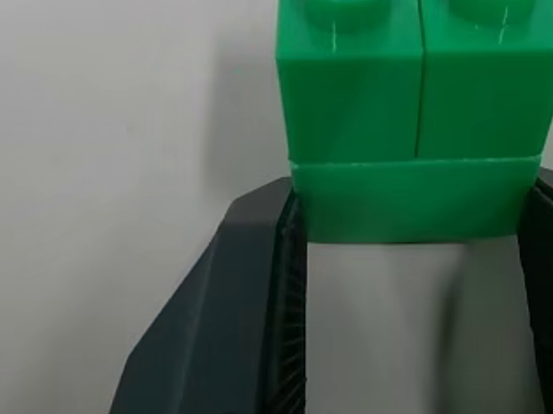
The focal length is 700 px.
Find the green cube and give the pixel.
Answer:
[423, 46]

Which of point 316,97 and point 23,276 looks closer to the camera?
point 316,97

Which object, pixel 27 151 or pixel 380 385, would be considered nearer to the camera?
pixel 380 385

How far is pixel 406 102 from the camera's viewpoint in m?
0.079

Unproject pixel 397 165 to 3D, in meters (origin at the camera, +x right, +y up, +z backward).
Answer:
(0.015, 0.005, -0.087)

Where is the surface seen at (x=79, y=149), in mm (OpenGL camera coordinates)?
(-32, 10, -117)

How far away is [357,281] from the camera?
0.096 metres

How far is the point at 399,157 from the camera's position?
0.086m

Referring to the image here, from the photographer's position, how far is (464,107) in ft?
0.257

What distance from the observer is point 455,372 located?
8.9 cm

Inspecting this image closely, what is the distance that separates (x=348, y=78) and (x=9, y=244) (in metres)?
0.061

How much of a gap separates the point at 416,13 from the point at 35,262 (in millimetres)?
66

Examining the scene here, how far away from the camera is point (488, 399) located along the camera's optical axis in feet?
0.284

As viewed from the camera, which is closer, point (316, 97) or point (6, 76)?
point (316, 97)

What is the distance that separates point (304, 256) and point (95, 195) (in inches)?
1.42

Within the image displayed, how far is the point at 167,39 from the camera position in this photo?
13.1 centimetres

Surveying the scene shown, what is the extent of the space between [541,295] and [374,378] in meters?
0.025

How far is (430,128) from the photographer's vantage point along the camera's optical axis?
0.081 meters
